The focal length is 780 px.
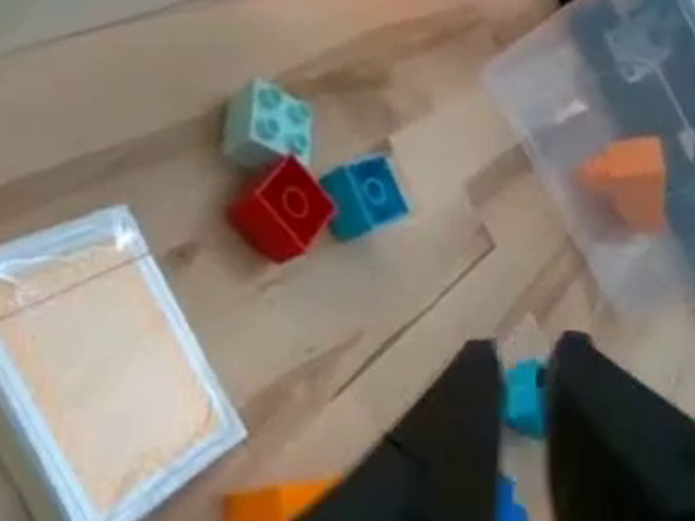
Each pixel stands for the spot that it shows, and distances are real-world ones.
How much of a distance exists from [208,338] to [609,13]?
307 millimetres

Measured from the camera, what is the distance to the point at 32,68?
0.948 ft

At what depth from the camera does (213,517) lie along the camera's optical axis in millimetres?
283

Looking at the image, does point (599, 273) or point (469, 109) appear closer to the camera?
point (469, 109)

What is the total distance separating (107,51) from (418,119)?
19.0 centimetres

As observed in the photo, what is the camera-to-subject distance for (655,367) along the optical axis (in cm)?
56.1

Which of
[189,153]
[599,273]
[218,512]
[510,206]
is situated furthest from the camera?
[599,273]

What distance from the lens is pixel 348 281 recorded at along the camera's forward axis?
0.367m

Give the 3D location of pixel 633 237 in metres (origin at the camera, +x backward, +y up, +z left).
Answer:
(-0.501, 0.015, -0.191)

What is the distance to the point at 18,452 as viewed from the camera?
0.235 meters

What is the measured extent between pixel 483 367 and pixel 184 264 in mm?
229

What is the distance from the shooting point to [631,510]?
0.214ft

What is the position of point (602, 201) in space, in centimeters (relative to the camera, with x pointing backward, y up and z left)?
(-50.4, 3.9, -17.0)

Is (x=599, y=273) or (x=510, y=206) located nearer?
(x=510, y=206)

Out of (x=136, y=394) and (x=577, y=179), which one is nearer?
(x=136, y=394)

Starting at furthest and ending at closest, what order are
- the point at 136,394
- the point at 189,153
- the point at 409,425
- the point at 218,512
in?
the point at 189,153 → the point at 218,512 → the point at 136,394 → the point at 409,425

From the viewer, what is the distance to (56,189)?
0.282 metres

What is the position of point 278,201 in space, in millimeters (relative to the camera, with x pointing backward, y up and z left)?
(-324, 24, 27)

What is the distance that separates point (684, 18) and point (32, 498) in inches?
15.29

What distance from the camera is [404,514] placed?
0.201 ft

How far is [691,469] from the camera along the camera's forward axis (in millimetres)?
65

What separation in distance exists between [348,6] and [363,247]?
14.6cm

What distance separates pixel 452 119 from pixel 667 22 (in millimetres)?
137
